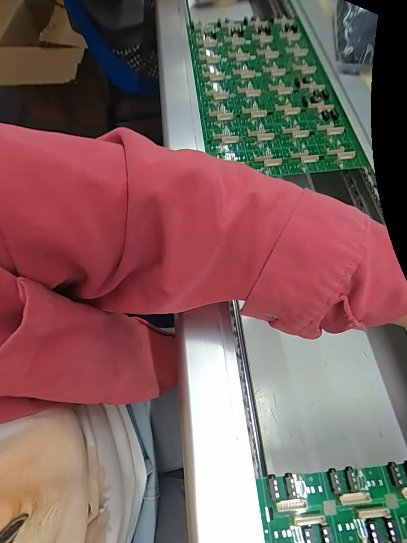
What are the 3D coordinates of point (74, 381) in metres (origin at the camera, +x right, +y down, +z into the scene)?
(-0.081, 0.069, 0.187)

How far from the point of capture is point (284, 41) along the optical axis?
1.522 feet

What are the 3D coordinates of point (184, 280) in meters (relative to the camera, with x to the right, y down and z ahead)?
(-0.012, 0.005, 0.181)

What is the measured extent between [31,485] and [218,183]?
19.6 cm

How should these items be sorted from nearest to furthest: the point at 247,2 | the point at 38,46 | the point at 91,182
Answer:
the point at 91,182, the point at 247,2, the point at 38,46

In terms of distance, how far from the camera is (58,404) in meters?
0.20

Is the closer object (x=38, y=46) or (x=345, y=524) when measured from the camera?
(x=345, y=524)

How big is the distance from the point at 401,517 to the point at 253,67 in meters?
0.52

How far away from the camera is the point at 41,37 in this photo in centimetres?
126.0

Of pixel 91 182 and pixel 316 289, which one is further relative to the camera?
pixel 316 289

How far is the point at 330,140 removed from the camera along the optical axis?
1.188ft

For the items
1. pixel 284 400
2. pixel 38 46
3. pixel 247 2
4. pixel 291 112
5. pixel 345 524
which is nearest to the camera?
pixel 345 524

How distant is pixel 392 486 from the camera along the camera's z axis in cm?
20.7

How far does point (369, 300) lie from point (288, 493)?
0.475ft

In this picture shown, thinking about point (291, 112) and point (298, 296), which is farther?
point (291, 112)

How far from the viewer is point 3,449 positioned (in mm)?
160

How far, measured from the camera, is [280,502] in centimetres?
20.2

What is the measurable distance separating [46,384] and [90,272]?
0.07 meters

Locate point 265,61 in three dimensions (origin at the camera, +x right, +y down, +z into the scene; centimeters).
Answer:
(9.2, -31.1, 44.0)

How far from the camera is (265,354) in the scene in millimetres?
345

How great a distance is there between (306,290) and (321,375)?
0.21 m

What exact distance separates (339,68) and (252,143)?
181mm

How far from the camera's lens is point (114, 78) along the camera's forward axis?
0.96m
